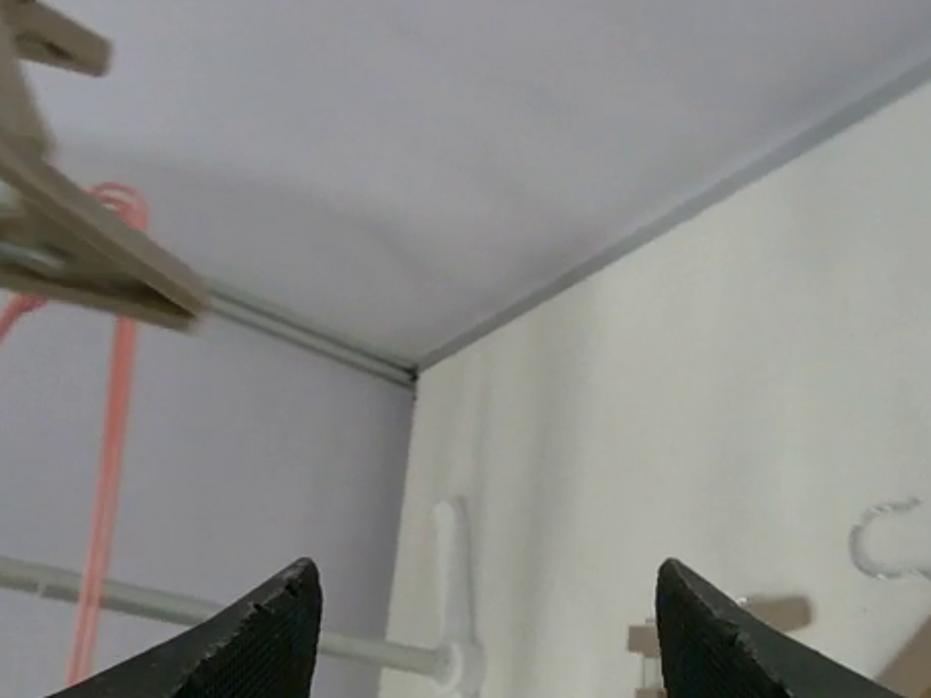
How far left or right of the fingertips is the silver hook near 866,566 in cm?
Right by 23.0 cm.
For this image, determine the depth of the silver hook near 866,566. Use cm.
About 49.8 cm.
